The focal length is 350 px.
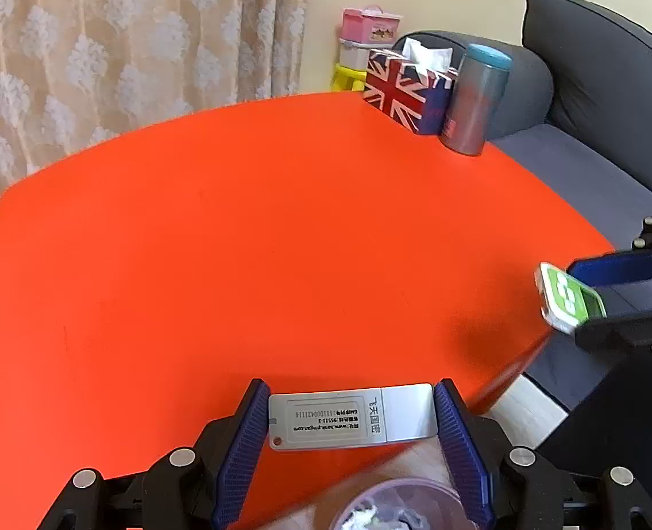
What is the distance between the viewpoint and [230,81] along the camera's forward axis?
114.7cm

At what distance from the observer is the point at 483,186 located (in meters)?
0.403

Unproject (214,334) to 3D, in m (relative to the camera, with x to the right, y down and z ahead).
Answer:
(-0.077, 0.046, 0.232)

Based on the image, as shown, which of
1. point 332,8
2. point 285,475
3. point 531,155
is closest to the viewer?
point 285,475

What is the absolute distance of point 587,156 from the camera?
69.5cm

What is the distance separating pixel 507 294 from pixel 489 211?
0.417 feet

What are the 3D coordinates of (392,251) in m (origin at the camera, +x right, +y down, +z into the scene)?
(0.058, -0.012, 0.303)

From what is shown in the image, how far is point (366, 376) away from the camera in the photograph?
0.217 m

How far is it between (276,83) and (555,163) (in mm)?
1099

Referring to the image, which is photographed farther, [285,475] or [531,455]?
[285,475]

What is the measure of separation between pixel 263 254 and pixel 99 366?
0.158 metres

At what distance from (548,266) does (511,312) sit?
127 mm

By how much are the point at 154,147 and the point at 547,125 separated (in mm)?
981

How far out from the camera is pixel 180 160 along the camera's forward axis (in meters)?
0.395

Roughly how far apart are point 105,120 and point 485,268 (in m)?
1.169

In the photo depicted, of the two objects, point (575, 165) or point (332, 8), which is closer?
point (575, 165)

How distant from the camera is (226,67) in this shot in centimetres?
110.2

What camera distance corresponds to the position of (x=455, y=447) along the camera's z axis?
0.278 feet

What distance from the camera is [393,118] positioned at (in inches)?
20.48

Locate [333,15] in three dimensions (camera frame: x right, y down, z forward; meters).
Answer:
(0.008, -1.097, 1.266)

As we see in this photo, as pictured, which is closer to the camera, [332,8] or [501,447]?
[501,447]

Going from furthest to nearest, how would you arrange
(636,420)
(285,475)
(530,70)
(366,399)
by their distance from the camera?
(530,70)
(636,420)
(285,475)
(366,399)

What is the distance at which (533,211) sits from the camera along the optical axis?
382mm
